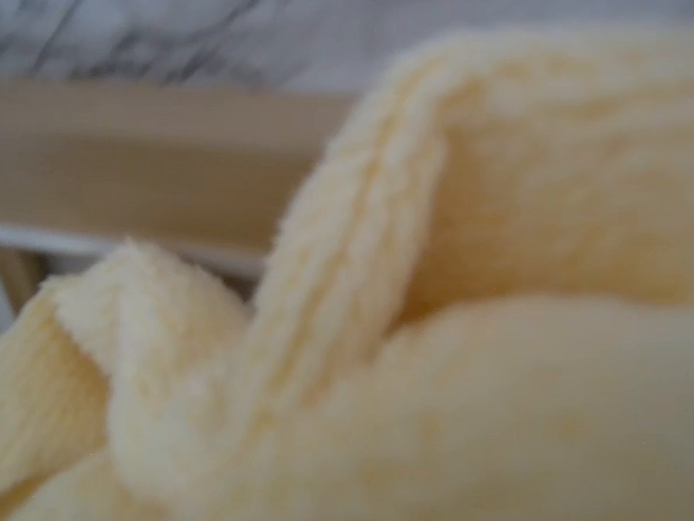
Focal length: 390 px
Relative to the camera, the spot at 173,23 sits at a depth of 55mm.
Measured from the camera, the spot at 67,46 is 57mm away.
The camera depth at the spot at 168,44 is 57mm.
Measured from the camera, the spot at 247,83 is 59mm away.
The distance from the camera to the spot at 160,94 is 60mm.
In camera coordinates, the spot at 17,43 has a depth of 57mm.
distance from the spot at 265,5 to the spot at 67,46 is roughly 33mm
Going straight from the spot at 173,23 to the spot at 17,43 covers 28mm.
